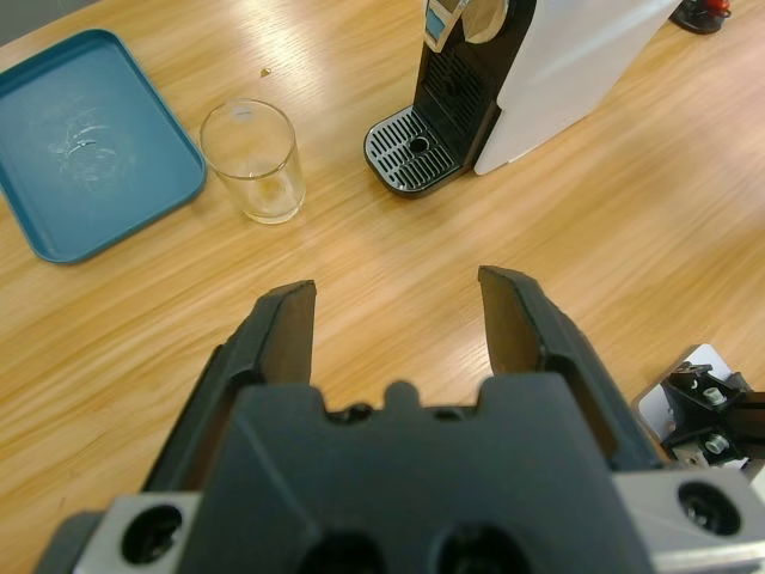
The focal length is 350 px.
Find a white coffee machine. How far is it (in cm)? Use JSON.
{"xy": [514, 71], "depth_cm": 24.0}
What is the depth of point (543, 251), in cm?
36.7
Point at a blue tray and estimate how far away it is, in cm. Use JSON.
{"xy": [99, 160], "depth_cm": 34.3}
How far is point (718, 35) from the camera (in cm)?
46.5
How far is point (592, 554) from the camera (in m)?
0.039
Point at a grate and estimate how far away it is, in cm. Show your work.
Location: (404, 150)
Opposite edges: (384, 119), (428, 186)
Size in the image = sqrt((428 - 384)^2 + (186 - 119)^2) = 80 px
Physical size: about 8.3 cm
Distance from the camera = focal length * physical size / size in the image = 350 * 8.3 / 80 = 36.3 cm
